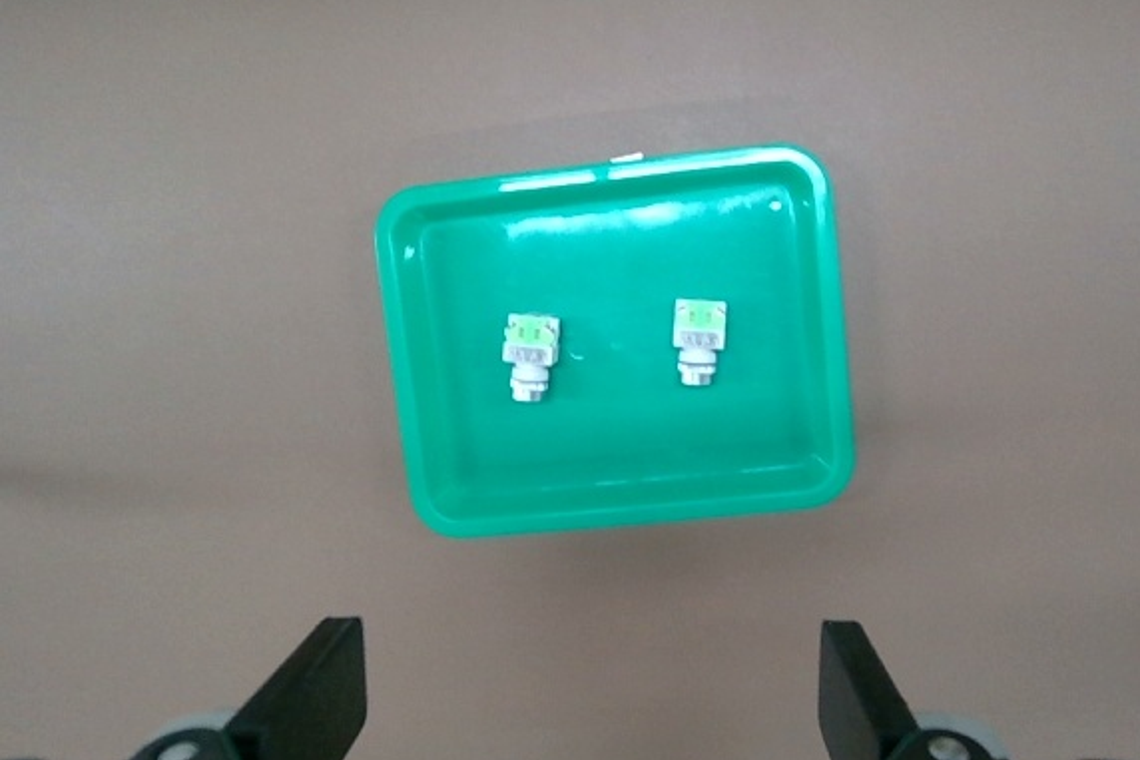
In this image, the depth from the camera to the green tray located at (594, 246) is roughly 58.5 centimeters.
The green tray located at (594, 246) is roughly 33.0 centimeters across.
